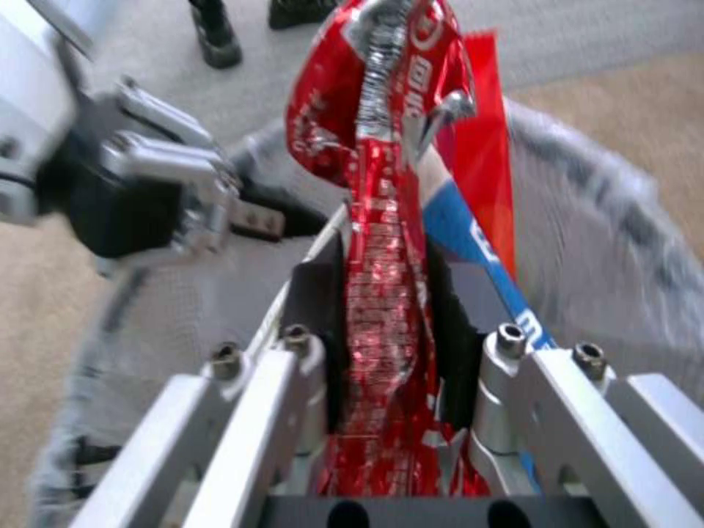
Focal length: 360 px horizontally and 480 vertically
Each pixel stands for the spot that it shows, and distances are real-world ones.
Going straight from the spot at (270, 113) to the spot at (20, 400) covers 0.68 metres.
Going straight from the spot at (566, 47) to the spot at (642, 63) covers 0.18 metres.
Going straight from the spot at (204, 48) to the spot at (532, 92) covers 0.97 metres.
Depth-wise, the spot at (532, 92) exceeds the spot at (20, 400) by 0.30 metres.
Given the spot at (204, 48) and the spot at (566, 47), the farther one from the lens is the spot at (204, 48).
